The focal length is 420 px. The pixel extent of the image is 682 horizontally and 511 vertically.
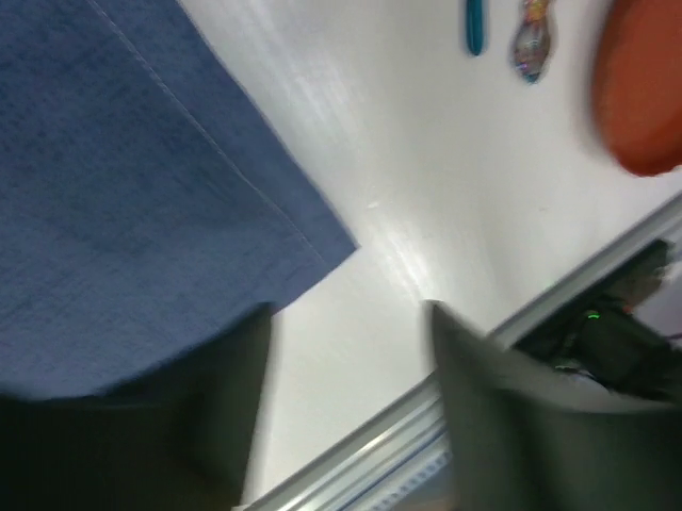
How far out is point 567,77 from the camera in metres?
0.219

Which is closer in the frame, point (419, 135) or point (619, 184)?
point (419, 135)

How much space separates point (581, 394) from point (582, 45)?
8.31 inches

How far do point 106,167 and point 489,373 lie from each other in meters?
0.139

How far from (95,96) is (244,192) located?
61 millimetres

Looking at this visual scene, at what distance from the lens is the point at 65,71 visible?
0.411 feet

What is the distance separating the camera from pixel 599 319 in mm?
344

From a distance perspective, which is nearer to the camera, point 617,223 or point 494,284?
point 494,284

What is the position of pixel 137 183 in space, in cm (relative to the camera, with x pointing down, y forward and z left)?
(-2.7, 15.2, 7.7)

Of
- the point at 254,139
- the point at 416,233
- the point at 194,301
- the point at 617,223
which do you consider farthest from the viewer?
the point at 617,223

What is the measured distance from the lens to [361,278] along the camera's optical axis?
0.232m

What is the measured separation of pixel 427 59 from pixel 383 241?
9.1cm

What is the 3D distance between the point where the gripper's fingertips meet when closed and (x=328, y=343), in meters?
0.106

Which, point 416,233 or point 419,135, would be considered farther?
point 416,233

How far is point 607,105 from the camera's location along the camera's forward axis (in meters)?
0.235

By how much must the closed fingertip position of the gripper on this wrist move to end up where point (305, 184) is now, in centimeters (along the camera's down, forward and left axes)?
(-5.0, 3.2, 1.9)

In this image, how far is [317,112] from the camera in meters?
0.170

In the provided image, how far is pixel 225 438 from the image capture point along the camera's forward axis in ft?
0.289

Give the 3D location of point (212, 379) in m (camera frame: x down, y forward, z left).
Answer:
(0.024, 0.081, 0.026)

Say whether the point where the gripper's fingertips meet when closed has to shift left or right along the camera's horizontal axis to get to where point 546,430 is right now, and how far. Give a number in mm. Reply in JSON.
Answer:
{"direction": "right", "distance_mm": 25}

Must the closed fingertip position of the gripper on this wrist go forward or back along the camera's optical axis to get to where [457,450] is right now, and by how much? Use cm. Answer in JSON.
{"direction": "back", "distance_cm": 5.0}

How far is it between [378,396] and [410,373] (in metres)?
0.029

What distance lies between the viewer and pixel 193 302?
190mm

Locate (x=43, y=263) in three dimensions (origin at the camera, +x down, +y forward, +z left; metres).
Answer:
(0.003, 0.152, 0.112)

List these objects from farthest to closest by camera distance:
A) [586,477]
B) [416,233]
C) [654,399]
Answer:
[654,399]
[416,233]
[586,477]

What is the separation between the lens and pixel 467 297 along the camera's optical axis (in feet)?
0.945

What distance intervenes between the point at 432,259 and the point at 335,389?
109 millimetres
